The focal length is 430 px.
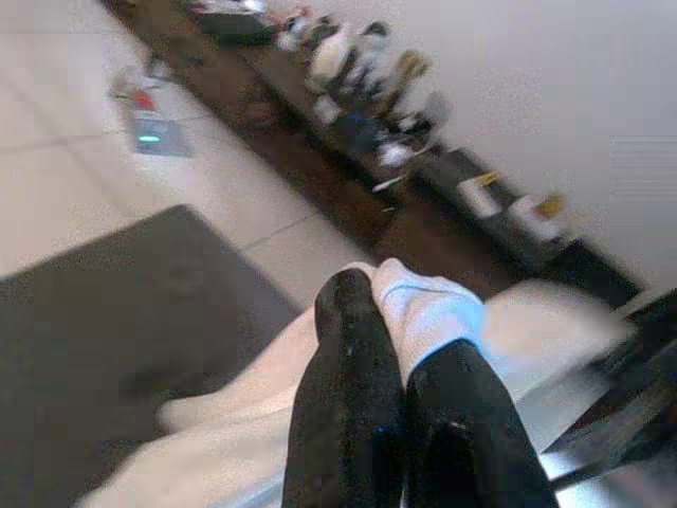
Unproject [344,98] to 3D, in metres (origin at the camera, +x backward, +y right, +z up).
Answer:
(-1.050, -0.002, 0.380)

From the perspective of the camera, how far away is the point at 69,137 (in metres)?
1.069

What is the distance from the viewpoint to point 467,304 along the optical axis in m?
0.083

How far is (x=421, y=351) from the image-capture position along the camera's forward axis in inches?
2.70

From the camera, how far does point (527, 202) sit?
1109mm

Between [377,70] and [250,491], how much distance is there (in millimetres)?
1257

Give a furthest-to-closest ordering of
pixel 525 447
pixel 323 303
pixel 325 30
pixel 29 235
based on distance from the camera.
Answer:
pixel 325 30, pixel 29 235, pixel 323 303, pixel 525 447

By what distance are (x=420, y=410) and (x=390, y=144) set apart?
105.4 centimetres

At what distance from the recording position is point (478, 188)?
1080mm

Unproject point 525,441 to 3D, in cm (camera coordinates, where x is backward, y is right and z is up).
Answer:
(-6.1, 2.6, -2.7)

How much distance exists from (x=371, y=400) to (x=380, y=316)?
0.067 ft

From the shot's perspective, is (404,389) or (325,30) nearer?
(404,389)

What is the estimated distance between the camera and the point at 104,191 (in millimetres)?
1017

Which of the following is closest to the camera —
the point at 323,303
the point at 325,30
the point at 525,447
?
the point at 525,447

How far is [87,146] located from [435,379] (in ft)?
4.086

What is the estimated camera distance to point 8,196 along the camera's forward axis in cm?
90.8

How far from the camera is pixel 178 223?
710 mm

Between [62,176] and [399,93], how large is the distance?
0.877 metres

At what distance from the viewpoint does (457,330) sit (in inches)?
2.89

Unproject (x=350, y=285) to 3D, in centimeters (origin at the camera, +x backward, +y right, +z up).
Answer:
(-9.2, 0.1, -0.7)

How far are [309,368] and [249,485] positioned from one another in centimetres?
3.6

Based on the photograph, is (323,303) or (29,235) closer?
(323,303)

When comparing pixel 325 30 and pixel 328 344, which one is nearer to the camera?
pixel 328 344
